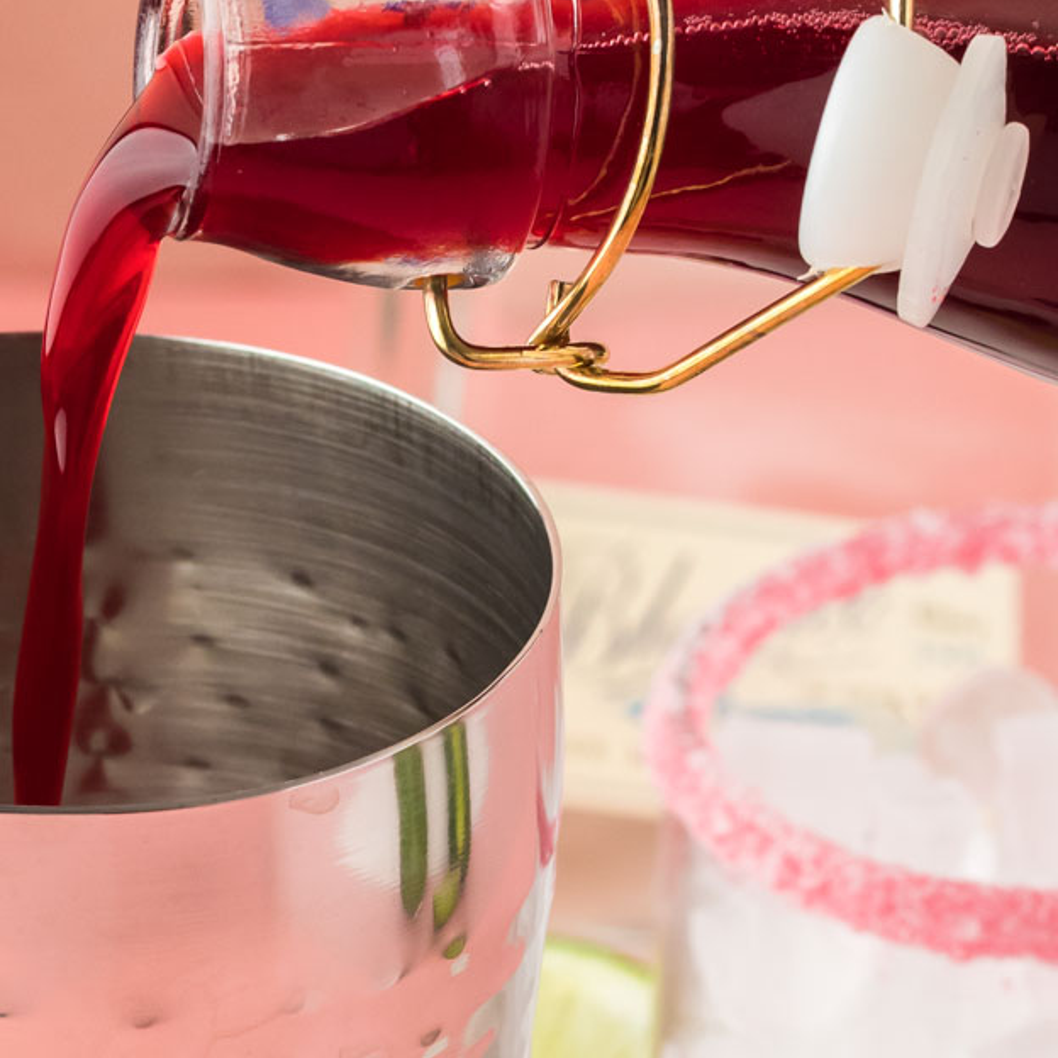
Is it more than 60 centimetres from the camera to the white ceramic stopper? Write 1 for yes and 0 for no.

0

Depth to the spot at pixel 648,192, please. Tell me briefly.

The depth of the spot at pixel 648,192 is 46.3 centimetres.

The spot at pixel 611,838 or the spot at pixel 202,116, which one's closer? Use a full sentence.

Looking at the spot at pixel 202,116 and the spot at pixel 611,838, the camera sits closer to the spot at pixel 202,116.

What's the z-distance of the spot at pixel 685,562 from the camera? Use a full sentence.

The spot at pixel 685,562 lies at roughly 74.4 centimetres from the camera.

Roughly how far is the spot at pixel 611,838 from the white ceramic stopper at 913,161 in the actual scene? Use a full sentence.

The estimated distance from the white ceramic stopper at 913,161 to the spot at pixel 611,838 is 31.1 centimetres.

